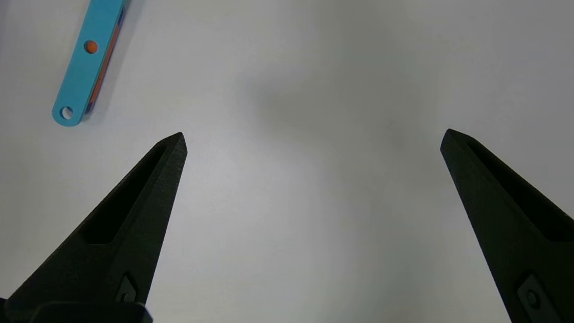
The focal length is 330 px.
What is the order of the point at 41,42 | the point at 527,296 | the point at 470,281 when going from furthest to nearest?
the point at 470,281 > the point at 41,42 > the point at 527,296

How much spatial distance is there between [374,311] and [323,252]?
0.073 meters

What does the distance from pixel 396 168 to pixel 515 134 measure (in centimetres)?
10.6

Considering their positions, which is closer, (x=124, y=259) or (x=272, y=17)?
(x=124, y=259)

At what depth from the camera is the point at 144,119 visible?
254mm

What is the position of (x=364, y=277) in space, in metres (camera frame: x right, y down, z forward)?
(0.066, 0.099, 0.285)

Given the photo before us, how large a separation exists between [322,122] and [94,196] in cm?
18.8

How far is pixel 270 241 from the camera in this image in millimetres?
275

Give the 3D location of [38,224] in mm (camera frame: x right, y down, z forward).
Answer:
(-196, 50, 262)

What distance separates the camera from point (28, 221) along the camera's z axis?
0.261m

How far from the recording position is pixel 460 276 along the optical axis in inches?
11.46

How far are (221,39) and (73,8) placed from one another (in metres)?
0.108

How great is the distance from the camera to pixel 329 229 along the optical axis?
0.276 meters

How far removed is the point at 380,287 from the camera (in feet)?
0.943

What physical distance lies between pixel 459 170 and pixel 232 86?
0.186 meters

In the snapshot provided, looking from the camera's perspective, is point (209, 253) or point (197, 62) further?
point (209, 253)

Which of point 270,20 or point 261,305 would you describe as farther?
point 261,305

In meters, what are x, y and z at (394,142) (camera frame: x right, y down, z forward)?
(0.087, -0.016, 0.269)

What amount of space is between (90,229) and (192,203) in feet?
0.615

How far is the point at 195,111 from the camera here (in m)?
0.256

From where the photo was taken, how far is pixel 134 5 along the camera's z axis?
241 mm

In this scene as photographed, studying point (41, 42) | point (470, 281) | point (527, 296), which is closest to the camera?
point (527, 296)

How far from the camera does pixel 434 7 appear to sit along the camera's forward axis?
256 millimetres
